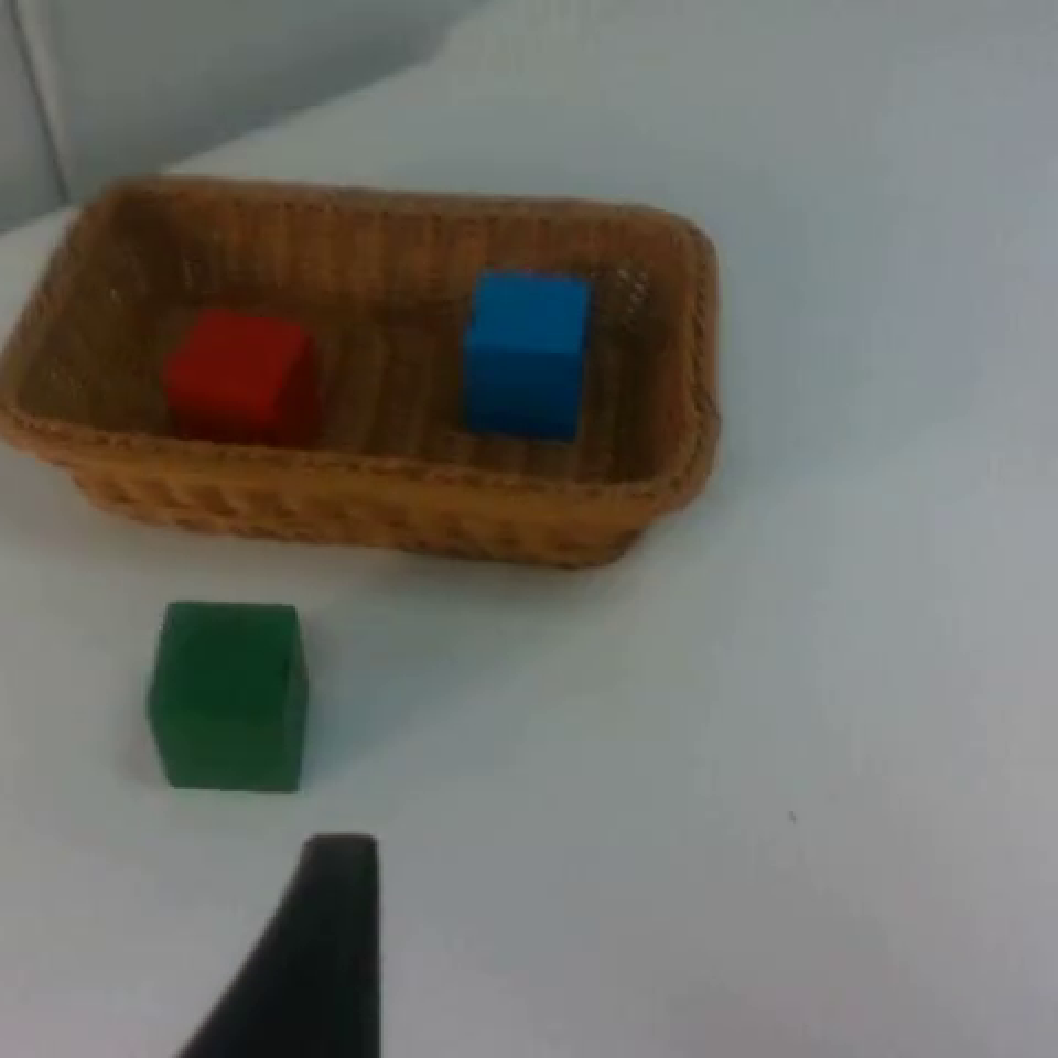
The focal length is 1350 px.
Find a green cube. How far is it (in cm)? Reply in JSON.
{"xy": [228, 697], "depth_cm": 46.2}
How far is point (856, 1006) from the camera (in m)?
0.43
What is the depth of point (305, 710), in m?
0.51
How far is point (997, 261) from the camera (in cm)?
69.1
